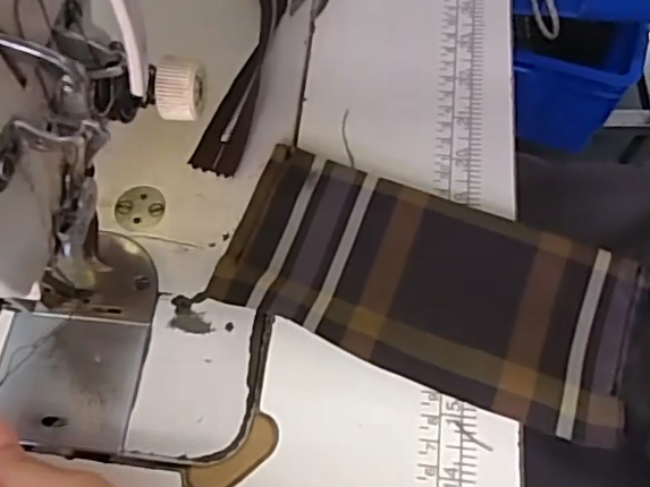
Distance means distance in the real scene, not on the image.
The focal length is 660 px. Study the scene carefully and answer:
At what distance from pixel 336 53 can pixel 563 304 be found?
0.591 feet

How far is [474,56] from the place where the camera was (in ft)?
1.184

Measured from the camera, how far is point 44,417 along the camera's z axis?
284mm

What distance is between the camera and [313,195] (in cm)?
32.3

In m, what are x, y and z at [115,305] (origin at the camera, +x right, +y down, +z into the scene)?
(-0.098, 0.029, 0.305)

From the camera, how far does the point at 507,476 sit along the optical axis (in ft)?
0.897

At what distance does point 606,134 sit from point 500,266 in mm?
863

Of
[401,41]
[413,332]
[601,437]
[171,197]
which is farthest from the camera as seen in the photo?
[401,41]

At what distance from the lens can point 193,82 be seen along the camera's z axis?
0.651 ft

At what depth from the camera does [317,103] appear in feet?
1.142

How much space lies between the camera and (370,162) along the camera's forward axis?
1.088 ft

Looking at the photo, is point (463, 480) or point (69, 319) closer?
point (463, 480)

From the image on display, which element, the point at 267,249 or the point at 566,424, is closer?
the point at 566,424

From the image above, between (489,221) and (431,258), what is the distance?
3.4cm

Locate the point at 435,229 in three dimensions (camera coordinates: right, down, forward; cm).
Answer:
(5.2, -0.7, 31.3)

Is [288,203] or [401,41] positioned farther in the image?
[401,41]

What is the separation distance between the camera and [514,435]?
0.916ft

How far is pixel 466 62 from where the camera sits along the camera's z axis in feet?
1.176

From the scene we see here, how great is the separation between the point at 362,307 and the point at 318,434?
5.9 cm

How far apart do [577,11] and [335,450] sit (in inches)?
23.08

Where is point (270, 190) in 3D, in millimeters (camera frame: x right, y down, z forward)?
(-27, -26, 325)

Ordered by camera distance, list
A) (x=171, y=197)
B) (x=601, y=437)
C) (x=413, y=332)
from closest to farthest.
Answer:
(x=601, y=437), (x=413, y=332), (x=171, y=197)

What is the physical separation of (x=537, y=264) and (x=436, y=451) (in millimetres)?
96
